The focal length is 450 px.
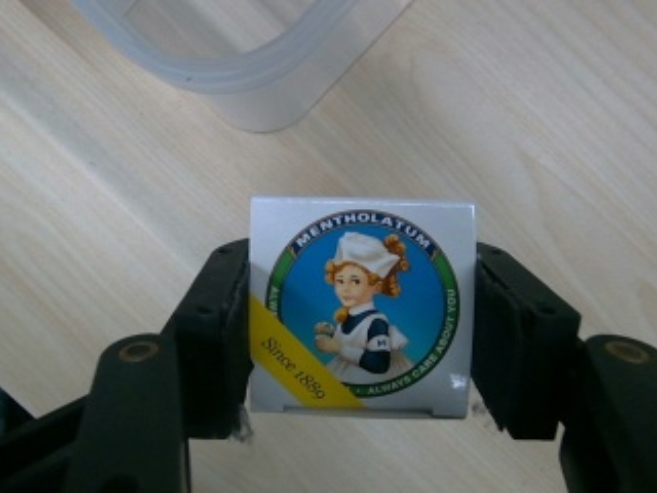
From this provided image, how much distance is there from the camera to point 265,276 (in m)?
0.089

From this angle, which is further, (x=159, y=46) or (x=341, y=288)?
(x=159, y=46)

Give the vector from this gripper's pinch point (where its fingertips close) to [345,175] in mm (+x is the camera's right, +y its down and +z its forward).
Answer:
(2, -40, 99)

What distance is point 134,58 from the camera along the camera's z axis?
0.361 ft

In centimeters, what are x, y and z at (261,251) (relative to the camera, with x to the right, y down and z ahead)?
(-1.3, 0.1, 9.0)

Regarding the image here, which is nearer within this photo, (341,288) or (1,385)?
(341,288)

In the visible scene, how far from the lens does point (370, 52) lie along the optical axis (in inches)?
8.19

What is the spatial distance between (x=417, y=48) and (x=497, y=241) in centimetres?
9.8

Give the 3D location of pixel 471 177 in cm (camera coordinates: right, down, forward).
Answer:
(6.7, -3.3, 21.3)

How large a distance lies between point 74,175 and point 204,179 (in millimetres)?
63

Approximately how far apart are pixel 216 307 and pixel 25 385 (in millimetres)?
204

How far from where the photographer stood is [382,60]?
208mm

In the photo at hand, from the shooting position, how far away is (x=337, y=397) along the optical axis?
0.291 ft

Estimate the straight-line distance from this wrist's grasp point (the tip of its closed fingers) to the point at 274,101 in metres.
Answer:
0.125

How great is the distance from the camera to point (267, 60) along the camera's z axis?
0.352ft

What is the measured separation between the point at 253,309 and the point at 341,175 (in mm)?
132

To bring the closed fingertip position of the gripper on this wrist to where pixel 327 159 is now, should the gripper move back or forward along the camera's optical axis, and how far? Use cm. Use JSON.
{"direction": "forward", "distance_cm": 9.8}

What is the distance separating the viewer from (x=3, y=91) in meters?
0.207

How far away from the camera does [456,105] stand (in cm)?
21.0

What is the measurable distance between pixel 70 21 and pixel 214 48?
6.9 centimetres

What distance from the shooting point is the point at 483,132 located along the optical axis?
0.694 ft

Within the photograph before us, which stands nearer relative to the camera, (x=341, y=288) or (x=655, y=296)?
(x=341, y=288)

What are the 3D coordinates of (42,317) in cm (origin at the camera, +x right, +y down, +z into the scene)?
(-14.1, 3.5, 21.5)

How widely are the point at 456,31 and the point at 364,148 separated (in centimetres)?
6.9

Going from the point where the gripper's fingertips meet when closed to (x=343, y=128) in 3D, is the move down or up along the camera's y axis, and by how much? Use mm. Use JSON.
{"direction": "up", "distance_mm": 62}
